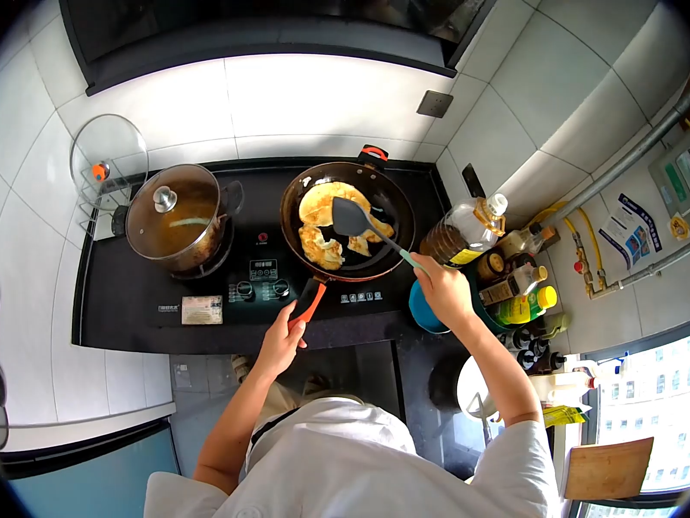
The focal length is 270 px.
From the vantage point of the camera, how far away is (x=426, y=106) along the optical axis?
2.154 ft

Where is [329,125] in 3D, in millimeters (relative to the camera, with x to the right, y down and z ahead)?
(-48, -403, 728)

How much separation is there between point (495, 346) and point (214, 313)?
0.63 metres

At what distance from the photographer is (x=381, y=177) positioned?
0.69m

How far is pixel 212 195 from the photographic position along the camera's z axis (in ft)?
1.85

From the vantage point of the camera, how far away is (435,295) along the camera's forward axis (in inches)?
15.13

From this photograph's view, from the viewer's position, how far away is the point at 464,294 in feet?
1.26

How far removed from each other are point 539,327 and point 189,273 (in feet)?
3.68

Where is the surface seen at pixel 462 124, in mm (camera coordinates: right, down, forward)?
(381, -444, 724)

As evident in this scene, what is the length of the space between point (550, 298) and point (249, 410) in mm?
695

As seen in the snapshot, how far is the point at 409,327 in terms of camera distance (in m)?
0.70

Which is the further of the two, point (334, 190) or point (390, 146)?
point (390, 146)

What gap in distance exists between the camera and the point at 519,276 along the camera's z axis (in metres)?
0.59

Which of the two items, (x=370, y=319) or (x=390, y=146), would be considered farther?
(x=390, y=146)

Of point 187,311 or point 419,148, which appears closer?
point 187,311

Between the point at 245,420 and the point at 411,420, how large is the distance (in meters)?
0.46

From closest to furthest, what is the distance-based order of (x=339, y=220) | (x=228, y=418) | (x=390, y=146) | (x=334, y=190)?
(x=228, y=418) → (x=339, y=220) → (x=334, y=190) → (x=390, y=146)

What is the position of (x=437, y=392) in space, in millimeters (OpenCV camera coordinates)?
(285, 411, 709)

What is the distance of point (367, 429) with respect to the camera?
0.40 metres

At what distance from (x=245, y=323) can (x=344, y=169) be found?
0.49m

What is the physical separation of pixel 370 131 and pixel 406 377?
730mm

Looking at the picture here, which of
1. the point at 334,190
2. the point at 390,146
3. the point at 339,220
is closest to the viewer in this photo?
the point at 339,220

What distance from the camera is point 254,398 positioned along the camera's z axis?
0.35m
